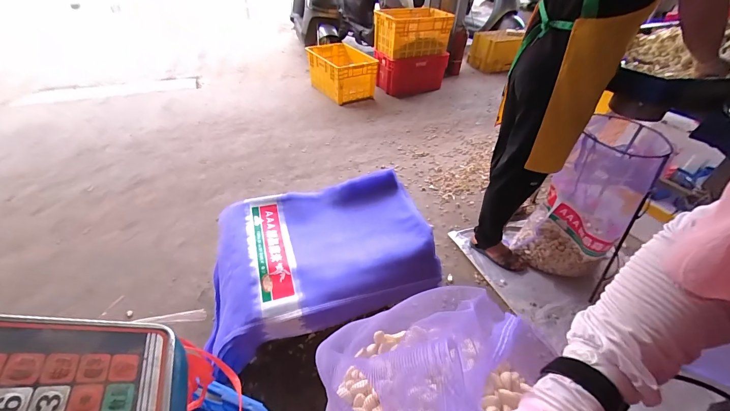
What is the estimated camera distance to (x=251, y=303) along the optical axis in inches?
35.38

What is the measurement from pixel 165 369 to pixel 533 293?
1406mm

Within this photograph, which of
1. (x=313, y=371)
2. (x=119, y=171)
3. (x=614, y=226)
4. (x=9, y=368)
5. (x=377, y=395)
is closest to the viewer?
(x=9, y=368)

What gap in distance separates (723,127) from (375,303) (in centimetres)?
105.5

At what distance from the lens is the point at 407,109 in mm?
2600

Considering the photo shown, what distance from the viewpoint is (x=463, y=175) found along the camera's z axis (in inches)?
77.11

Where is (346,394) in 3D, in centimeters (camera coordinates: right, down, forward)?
(-2.5, 25.0, 42.8)

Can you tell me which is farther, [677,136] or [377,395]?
[677,136]

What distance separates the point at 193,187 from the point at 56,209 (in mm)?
592

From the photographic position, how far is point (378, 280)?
3.273 feet

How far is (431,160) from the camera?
2074 millimetres

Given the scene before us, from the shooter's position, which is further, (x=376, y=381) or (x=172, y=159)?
(x=172, y=159)

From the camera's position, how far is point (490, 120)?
8.312ft

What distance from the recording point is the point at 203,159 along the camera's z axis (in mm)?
2009

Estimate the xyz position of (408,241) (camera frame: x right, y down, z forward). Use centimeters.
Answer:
(14.8, 12.2, 110.3)

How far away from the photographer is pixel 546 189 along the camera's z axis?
1776 millimetres

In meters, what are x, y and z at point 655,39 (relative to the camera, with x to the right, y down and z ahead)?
(1.078, -0.617, 1.200)

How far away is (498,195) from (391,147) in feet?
3.377

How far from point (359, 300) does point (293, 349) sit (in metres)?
0.372

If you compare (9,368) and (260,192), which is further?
(260,192)

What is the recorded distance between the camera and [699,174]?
1478mm

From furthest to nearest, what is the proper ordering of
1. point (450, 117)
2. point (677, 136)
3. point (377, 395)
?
point (450, 117) → point (677, 136) → point (377, 395)

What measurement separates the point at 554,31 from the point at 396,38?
183.4 cm
